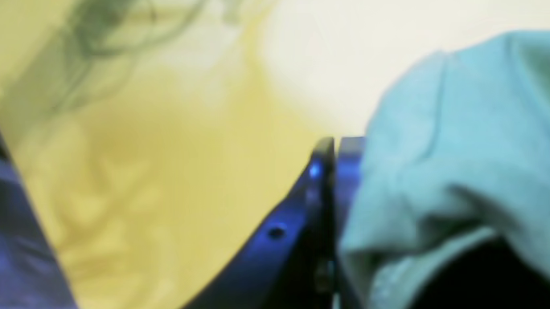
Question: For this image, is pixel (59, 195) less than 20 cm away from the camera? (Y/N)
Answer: N

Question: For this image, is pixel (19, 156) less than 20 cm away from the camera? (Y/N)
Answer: N

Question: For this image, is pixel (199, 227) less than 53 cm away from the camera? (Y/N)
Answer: Y

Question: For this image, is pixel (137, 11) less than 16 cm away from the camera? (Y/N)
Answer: N

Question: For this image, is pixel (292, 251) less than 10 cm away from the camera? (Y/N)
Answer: Y

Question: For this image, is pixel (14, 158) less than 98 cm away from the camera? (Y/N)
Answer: Y

